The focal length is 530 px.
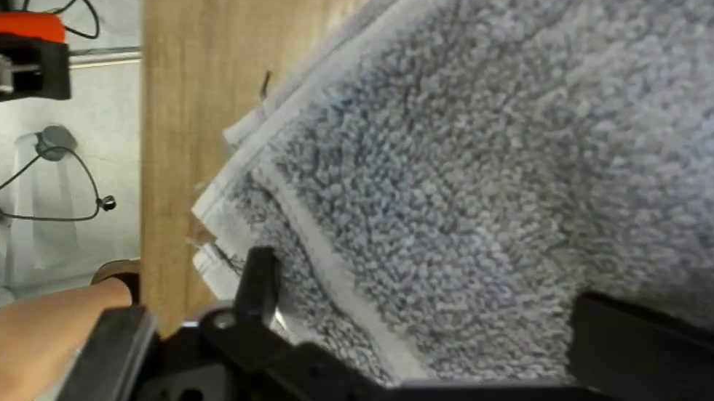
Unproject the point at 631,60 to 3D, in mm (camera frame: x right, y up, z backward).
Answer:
(55, 28, -110)

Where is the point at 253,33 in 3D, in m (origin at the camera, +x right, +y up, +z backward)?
(-0.030, 0.048, -0.152)

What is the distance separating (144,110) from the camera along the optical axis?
6.78 inches

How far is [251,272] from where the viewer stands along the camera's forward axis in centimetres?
13.5

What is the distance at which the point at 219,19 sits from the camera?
0.155 m

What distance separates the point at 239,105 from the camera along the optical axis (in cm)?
16.1

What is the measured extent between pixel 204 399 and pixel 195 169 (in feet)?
0.277

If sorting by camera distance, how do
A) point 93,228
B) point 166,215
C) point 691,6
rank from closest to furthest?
point 691,6, point 166,215, point 93,228

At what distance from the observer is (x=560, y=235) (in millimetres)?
129

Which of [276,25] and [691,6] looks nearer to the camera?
[691,6]

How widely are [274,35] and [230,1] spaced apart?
1.7 centimetres

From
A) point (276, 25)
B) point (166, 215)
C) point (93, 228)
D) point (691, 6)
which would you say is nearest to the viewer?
point (691, 6)

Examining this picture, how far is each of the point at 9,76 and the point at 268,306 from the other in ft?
0.468

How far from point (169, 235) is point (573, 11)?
14.4 cm

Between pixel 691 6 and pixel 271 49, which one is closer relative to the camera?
pixel 691 6

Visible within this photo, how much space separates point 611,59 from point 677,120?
0.68 inches

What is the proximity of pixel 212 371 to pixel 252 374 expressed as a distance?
0.79 inches

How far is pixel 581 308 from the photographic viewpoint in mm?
130

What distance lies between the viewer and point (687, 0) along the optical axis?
0.345 ft

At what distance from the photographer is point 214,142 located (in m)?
0.169

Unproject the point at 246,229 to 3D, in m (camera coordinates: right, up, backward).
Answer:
(-0.033, -0.009, -0.156)

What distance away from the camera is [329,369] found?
9.0 centimetres

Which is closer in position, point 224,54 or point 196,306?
point 224,54
